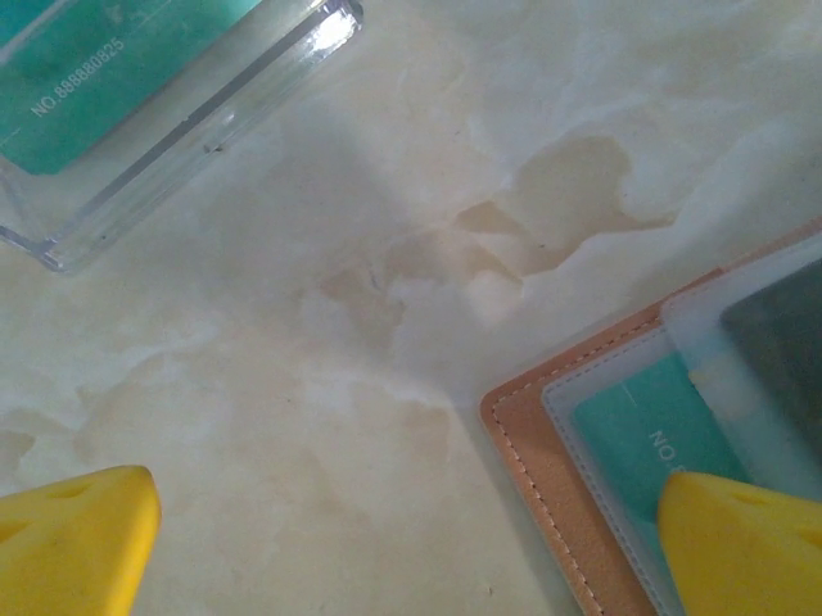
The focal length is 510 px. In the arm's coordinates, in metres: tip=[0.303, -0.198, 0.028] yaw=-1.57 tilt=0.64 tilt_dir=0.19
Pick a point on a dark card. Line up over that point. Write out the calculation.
Dark card: pixel (784, 340)
Where the gripper would land: (417, 481)
Offset right in the image ≈ 0.071 m
Offset up in the image ≈ 0.029 m
Image right, in the arm's axes = (cos(yaw), sin(yaw)) = (cos(-1.57), sin(-1.57)) = (0.001, -1.000)
Image up, in the arm's axes = (-sin(yaw), cos(yaw)) = (1.000, 0.001)
Move = offset right · image right + offset up · image up = 0.071 · (0.001, -1.000) + 0.029 · (1.000, 0.001) = (0.029, -0.071) m
Target = tip + move = (0.303, -0.198) + (0.029, -0.071) = (0.332, -0.269) m
Length of the move = √(0.029² + (-0.071)²) = 0.077 m
Lined up to begin with (within 0.02 m)? 0.077 ≥ 0.02, so no
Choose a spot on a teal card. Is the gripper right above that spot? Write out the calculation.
Teal card: pixel (649, 430)
Where the gripper would land: (417, 481)
Offset right in the image ≈ 0.047 m
Offset up in the image ≈ 0.012 m
Image right, in the arm's axes = (cos(yaw), sin(yaw)) = (cos(-1.57), sin(-1.57)) = (0.001, -1.000)
Image up, in the arm's axes = (-sin(yaw), cos(yaw)) = (1.000, 0.001)
Move = offset right · image right + offset up · image up = 0.047 · (0.001, -1.000) + 0.012 · (1.000, 0.001) = (0.012, -0.047) m
Target = tip + move = (0.303, -0.198) + (0.012, -0.047) = (0.315, -0.245) m
Length of the move = √(0.012² + (-0.047)²) = 0.049 m
Lined up (within 0.02 m)? 0.049 ≥ 0.02, so no
